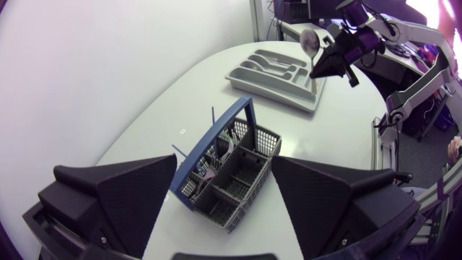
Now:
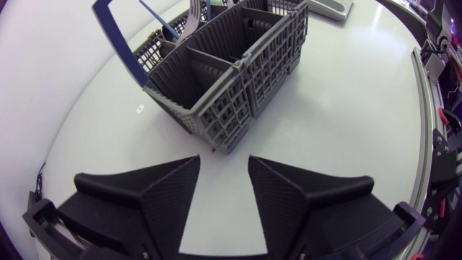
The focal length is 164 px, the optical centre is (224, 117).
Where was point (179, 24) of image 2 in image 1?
[197, 155]
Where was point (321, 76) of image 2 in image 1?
hidden
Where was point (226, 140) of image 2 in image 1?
[234, 227]
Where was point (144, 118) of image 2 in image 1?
[171, 205]
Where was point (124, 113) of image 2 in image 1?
hidden
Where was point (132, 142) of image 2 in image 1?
[165, 222]
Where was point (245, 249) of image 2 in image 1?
out of view
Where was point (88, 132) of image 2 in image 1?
hidden
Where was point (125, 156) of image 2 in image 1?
[161, 231]
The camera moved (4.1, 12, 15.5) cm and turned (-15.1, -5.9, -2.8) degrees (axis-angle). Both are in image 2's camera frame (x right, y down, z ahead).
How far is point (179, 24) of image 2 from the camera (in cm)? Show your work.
In image 1: (197, 155)
Lens distortion: too large to triangulate
Depth ≈ 20.2 cm
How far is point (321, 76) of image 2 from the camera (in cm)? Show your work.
In image 1: hidden, so can't triangulate
Depth ≈ 23.1 cm
